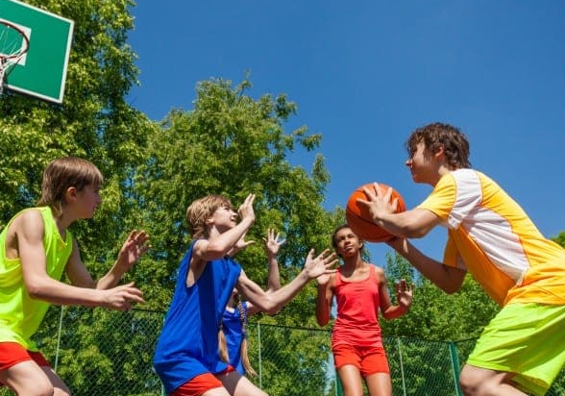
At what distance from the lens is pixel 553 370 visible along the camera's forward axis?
8.74 feet

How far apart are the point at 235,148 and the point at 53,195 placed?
17.3m

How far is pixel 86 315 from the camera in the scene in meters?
8.58

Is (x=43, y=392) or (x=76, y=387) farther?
(x=76, y=387)

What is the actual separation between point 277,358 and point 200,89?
13.8 meters

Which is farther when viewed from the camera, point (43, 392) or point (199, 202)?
point (199, 202)

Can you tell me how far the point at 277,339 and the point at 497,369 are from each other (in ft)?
26.2

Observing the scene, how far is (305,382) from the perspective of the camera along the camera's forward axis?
10.5 meters

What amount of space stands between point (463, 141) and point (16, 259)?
97.6 inches

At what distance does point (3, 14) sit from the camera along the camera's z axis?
7173 mm

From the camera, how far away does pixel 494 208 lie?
9.58 feet

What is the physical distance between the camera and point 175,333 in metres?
3.24

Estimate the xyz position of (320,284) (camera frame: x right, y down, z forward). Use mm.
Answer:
(311, 723, 4848)

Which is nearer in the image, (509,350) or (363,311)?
(509,350)

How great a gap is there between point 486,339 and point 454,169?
1.00m

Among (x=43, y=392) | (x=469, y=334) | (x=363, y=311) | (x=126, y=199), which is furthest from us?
(x=469, y=334)

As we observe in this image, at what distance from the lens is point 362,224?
371 cm

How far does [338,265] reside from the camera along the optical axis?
5.29 metres

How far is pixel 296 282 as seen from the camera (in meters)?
3.70

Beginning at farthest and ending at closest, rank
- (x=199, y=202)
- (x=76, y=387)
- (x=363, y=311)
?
1. (x=76, y=387)
2. (x=363, y=311)
3. (x=199, y=202)

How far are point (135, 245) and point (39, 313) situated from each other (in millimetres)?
641

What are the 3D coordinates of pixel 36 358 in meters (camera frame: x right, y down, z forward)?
(-1.29, 0.85, 2.90)

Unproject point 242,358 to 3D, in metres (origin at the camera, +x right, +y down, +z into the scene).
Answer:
(-0.41, 1.66, 5.86)
